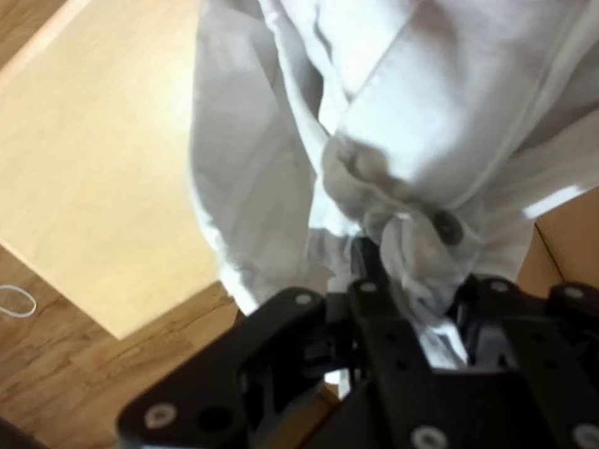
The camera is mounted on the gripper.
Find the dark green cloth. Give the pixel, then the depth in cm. This image doesn't seem to have a dark green cloth in it.
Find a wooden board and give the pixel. 103,156
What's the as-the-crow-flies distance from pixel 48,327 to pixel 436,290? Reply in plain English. The actual distance between pixel 48,327 and pixel 436,290 is close to 178.1 cm.
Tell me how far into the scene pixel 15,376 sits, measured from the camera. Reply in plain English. In this image, the depth of pixel 15,376 is roughly 176.8 cm.
